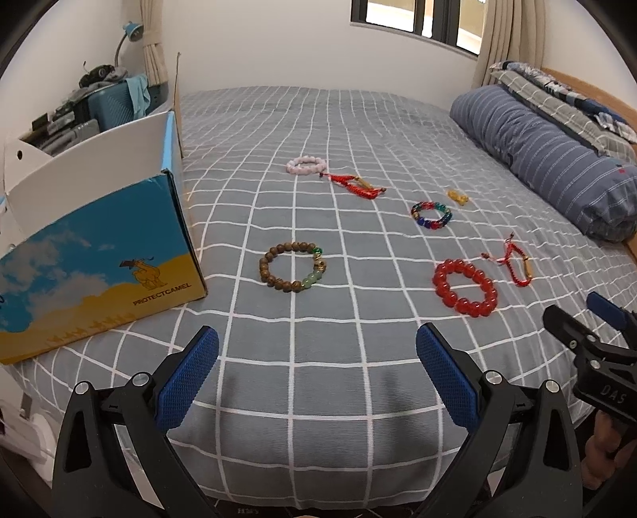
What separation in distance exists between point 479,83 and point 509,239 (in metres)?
1.16

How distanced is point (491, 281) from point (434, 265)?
69mm

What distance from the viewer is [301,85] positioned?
98.2 cm

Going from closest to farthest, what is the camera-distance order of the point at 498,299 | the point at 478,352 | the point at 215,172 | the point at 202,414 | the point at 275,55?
the point at 202,414 < the point at 478,352 < the point at 498,299 < the point at 215,172 < the point at 275,55

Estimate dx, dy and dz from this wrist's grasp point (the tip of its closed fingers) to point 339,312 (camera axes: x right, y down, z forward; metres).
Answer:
(0.017, 0.005, 0.058)

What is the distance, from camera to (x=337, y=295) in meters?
0.20

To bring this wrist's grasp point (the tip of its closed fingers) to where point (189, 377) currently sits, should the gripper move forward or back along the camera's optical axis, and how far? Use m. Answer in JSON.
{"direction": "back", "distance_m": 0.054}

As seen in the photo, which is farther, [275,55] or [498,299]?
[275,55]

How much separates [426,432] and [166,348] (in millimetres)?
195

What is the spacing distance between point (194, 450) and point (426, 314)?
0.674ft

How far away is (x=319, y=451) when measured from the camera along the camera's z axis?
11.5 centimetres

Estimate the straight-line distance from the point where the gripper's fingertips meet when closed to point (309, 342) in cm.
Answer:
4.4

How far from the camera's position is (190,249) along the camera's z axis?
15.7 centimetres

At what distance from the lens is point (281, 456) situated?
0.11 m

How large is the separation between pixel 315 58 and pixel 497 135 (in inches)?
34.71

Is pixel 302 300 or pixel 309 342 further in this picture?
pixel 302 300

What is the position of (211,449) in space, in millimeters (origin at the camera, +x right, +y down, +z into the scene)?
(-67, 118, 110)

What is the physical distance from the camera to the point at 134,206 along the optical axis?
0.12 metres

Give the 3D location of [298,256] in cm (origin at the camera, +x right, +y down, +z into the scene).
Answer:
(-1.8, -0.5, 23.5)

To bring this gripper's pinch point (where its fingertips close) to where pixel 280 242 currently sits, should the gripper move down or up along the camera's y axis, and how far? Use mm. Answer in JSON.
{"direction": "up", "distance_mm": 54}

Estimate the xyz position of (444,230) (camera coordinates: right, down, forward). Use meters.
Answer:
(0.162, -0.040, 0.282)

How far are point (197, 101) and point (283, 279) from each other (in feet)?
3.70

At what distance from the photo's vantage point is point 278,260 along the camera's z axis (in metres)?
0.23

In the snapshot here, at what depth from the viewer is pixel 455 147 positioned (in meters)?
0.66

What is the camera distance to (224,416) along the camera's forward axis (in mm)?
127

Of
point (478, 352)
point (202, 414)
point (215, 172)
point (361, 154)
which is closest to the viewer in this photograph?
point (202, 414)

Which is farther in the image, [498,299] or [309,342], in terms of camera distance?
[498,299]
